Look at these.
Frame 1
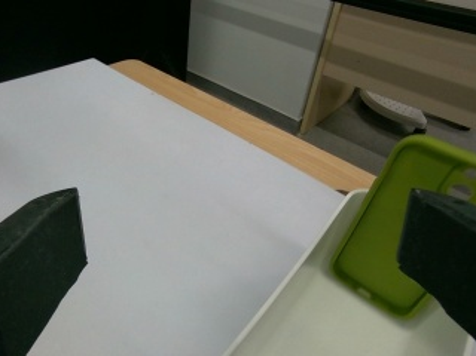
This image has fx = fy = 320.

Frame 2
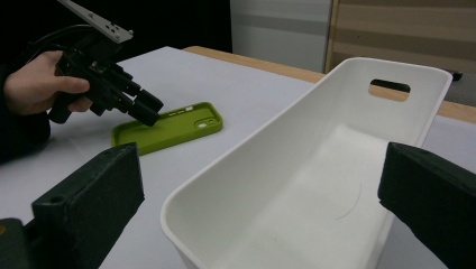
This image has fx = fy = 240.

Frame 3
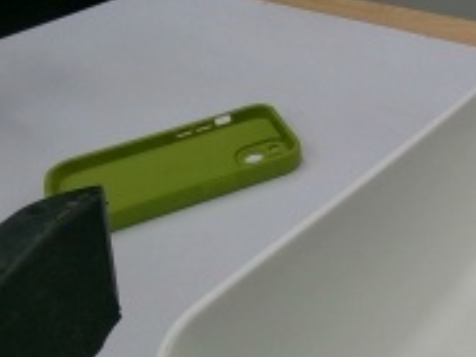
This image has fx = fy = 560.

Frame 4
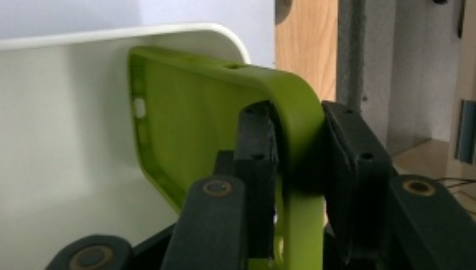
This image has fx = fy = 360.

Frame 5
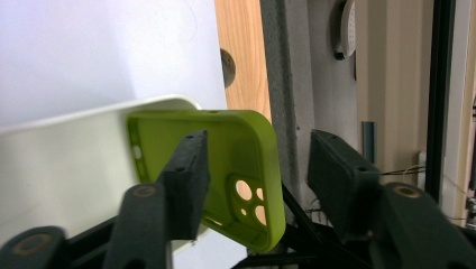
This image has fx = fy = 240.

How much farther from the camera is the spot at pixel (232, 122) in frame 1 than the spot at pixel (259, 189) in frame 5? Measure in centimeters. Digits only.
41.2
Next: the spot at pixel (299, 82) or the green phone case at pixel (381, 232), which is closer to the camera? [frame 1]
green phone case at pixel (381, 232)
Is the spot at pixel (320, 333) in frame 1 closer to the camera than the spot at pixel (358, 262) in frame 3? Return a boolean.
False
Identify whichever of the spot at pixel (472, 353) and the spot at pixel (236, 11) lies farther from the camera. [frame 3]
spot at pixel (236, 11)
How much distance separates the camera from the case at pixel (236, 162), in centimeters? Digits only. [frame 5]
12.9
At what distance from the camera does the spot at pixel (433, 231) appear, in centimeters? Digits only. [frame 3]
20.7
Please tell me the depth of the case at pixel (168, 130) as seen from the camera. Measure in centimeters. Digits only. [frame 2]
35.4
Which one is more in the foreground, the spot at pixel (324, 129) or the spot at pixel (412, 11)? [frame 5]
spot at pixel (412, 11)
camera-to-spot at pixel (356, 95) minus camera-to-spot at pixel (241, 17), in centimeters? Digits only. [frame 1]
55.9
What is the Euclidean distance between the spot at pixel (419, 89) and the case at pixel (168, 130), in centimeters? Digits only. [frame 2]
30.9
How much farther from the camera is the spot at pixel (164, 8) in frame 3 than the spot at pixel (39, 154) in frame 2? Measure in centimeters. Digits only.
32.4
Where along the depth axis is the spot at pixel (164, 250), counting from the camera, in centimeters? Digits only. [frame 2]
20.6
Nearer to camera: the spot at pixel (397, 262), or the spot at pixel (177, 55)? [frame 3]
spot at pixel (397, 262)
